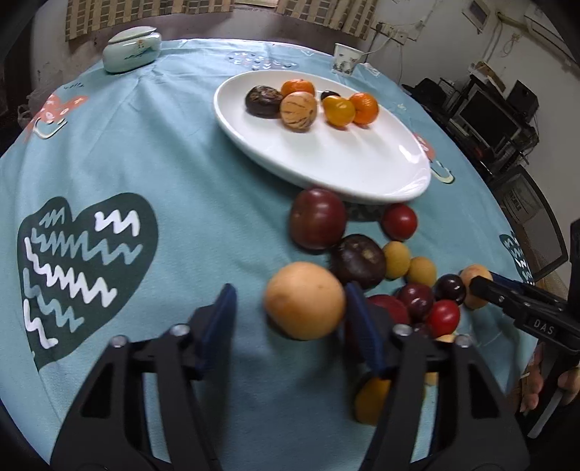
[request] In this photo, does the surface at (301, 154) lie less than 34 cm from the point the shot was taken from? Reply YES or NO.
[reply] YES
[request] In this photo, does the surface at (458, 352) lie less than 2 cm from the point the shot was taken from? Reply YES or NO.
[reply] NO
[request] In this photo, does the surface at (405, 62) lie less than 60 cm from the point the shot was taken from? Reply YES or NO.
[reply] NO
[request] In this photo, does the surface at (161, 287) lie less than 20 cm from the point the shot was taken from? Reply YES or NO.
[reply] YES
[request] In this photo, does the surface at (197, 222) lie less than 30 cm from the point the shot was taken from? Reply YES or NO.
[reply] YES
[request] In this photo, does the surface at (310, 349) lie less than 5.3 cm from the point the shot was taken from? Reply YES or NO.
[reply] NO
